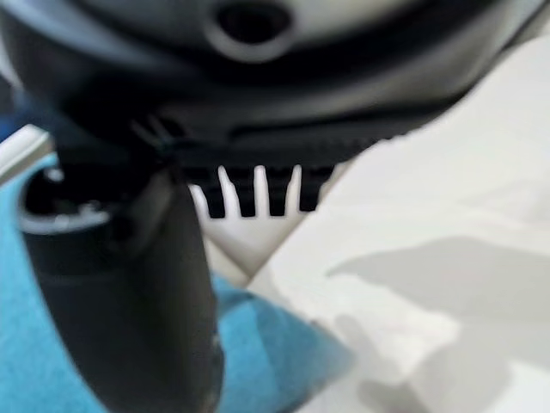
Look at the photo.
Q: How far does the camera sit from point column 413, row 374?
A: Depth: 19.1 cm.
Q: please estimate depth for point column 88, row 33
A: Roughly 4.1 cm from the viewpoint.
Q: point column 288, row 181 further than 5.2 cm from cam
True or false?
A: true
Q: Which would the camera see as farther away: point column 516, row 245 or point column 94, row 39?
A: Point column 516, row 245 is further away.
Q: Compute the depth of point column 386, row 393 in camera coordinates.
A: The depth is 19.4 cm.
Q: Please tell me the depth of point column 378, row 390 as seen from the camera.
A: Its depth is about 19.9 cm.
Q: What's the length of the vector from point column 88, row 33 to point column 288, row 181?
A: Best guess: 7.7 cm.
